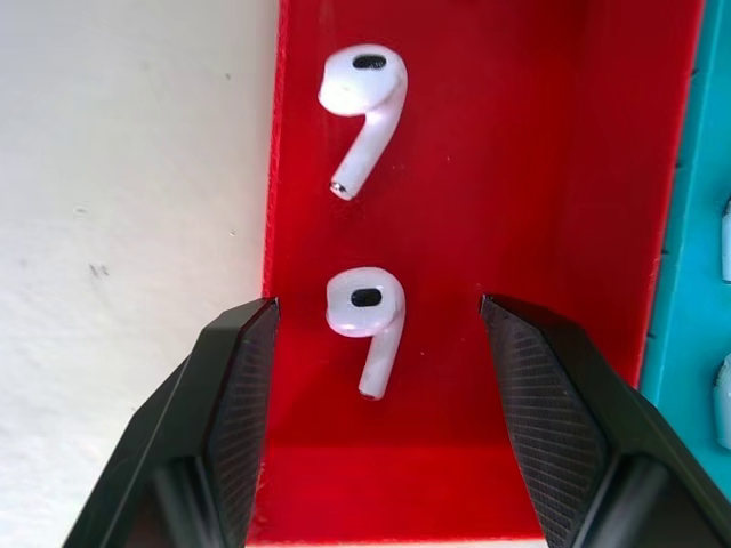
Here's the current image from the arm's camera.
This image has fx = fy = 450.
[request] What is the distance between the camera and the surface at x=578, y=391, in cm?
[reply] 6.3 centimeters
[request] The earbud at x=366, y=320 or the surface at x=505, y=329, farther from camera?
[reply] the earbud at x=366, y=320
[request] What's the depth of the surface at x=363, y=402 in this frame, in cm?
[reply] 11.4 centimeters
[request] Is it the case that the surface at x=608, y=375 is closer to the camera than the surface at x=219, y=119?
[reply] yes
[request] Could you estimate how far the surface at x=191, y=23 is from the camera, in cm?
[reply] 12.0 centimeters
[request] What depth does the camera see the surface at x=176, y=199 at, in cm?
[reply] 12.4 centimeters
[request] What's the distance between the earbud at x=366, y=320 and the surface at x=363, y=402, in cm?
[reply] 2.2 centimeters
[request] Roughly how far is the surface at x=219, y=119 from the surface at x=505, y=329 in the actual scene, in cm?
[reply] 9.3 centimeters
